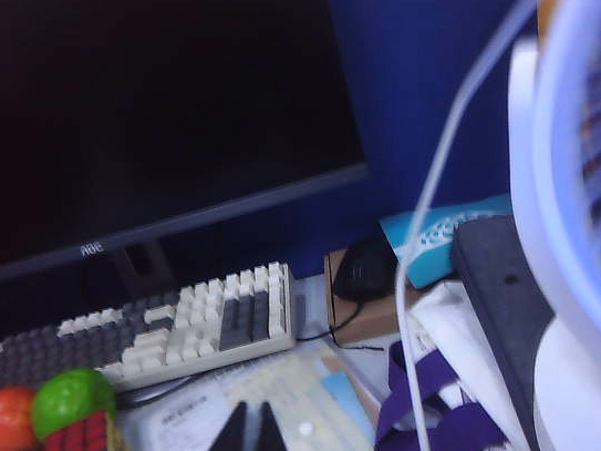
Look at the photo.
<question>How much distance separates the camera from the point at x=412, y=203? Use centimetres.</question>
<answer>65.5 cm.</answer>
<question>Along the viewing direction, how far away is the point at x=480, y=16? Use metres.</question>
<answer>0.555 m.</answer>
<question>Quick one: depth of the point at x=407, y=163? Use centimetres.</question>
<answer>63.1 cm.</answer>
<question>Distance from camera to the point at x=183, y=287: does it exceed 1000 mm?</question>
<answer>No.</answer>
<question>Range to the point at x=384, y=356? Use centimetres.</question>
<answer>51.3 cm.</answer>
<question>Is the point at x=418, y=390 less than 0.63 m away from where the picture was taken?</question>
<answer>Yes.</answer>
